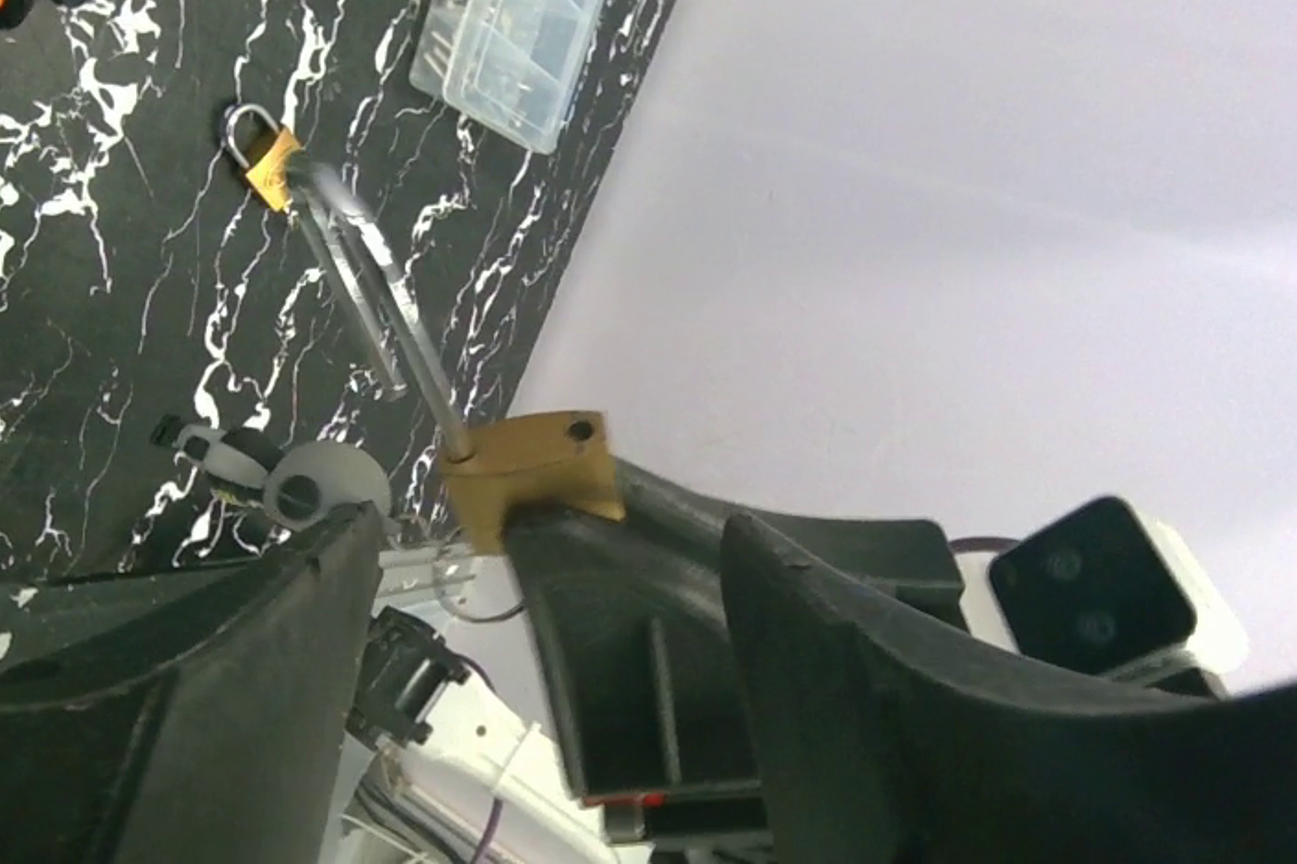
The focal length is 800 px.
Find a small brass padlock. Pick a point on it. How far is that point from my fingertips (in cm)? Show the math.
Where the fingertips would meet: pixel (543, 524), depth ≈ 14.9 cm
Small brass padlock: pixel (275, 146), depth ≈ 42.0 cm
Forward = object depth − fingertip depth = 42.0 − 14.9 = 27.1 cm
Right of the fingertips ≈ -14.7 cm
Down from the fingertips ≈ -16.8 cm
Straight-line distance = √(forward² + right² + down²) = √(27.1² + (-14.7)² + (-16.8)²) = 35.1 cm
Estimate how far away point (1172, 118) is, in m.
0.660
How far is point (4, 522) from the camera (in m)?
0.382
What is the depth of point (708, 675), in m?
0.166
